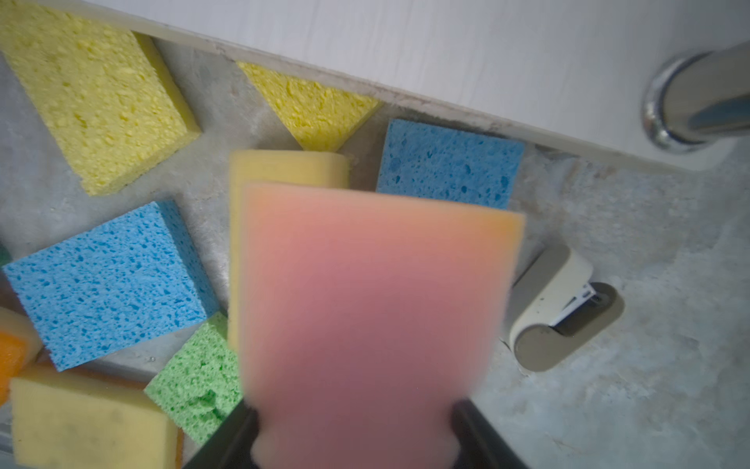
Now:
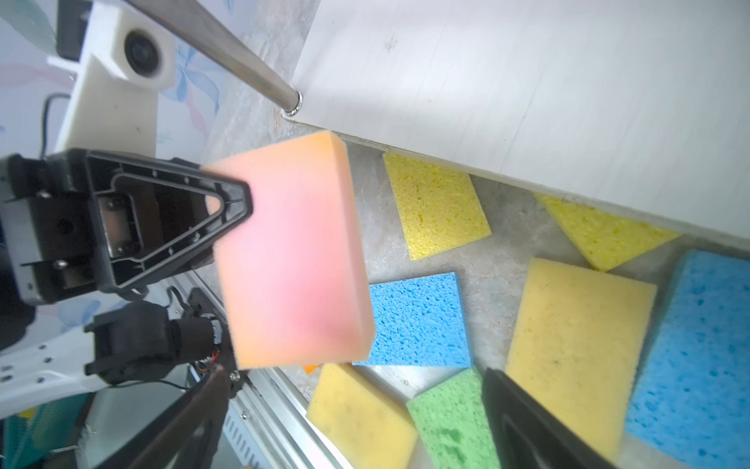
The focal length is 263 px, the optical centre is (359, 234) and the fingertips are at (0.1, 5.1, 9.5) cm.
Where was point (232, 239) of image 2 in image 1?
out of view
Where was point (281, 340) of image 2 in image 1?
out of view
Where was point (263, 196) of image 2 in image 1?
out of view
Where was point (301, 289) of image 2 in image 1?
out of view
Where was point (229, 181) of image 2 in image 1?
out of view
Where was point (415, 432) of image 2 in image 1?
[165, 416]
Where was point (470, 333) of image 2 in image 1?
[208, 275]
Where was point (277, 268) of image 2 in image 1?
out of view
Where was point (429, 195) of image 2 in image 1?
[81, 76]
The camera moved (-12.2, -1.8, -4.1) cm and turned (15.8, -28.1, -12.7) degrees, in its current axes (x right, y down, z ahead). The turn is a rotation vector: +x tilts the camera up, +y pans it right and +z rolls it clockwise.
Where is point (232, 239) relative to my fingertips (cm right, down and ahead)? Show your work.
In image 1: out of view, so can't triangulate
Depth by eye ≈ 13.1 cm
Right of the camera = (x − centre x) × depth ÷ focal length = (232 − 359) × 13.1 ÷ 263 = -6.3 cm
Down from the camera = (y − centre y) × depth ÷ focal length = (239 − 234) × 13.1 ÷ 263 = 0.2 cm
Offset = (right, down, depth) − fingertips = (-6.3, 0.2, 13.1) − (0.1, 5.1, 9.5) = (-6.4, -4.9, 3.6) cm
Between the fingers? no
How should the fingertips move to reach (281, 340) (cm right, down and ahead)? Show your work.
In image 1: out of view, so can't triangulate
Depth by eye ≈ 13.0 cm
Right of the camera ≈ -3.8 cm
Down from the camera ≈ 4.9 cm
Offset = (right, down, depth) − fingertips = (-3.8, 4.9, 13.0) − (0.1, 5.1, 9.5) = (-3.9, -0.2, 3.5) cm
Between the fingers? no
